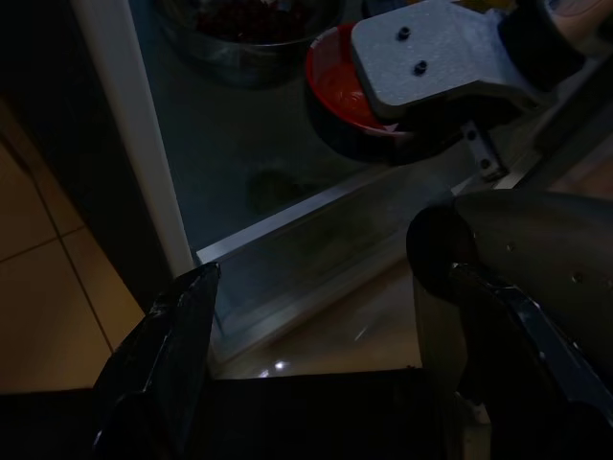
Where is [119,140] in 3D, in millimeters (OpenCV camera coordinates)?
(-74, -35, 151)

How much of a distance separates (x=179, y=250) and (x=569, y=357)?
7.69 inches

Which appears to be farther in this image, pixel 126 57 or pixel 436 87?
pixel 436 87

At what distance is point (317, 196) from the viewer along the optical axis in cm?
34.2

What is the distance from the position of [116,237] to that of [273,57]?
0.783ft

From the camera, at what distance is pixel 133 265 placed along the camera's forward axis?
226mm

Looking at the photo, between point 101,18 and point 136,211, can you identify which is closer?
point 101,18

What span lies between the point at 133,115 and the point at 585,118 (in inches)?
19.26

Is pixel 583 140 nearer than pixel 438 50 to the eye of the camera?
No

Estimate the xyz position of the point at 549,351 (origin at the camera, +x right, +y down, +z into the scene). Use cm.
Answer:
(4.3, 2.2, 7.0)

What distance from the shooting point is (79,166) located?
160 millimetres

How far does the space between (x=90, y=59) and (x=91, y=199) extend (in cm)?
7.2

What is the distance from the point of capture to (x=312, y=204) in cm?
33.8

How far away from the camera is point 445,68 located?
0.616 ft

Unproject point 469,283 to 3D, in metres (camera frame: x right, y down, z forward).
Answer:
(0.040, 0.013, 0.099)

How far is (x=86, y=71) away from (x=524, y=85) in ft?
0.621

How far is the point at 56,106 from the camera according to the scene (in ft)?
0.447

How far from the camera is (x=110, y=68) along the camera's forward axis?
5.04 inches

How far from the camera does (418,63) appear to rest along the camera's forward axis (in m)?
0.188

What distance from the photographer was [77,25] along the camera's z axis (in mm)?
115

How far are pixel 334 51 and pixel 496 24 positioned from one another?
161 mm

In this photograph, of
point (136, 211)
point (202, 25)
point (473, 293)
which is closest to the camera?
point (473, 293)

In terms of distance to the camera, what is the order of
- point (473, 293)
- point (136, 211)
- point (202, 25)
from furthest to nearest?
point (202, 25)
point (136, 211)
point (473, 293)
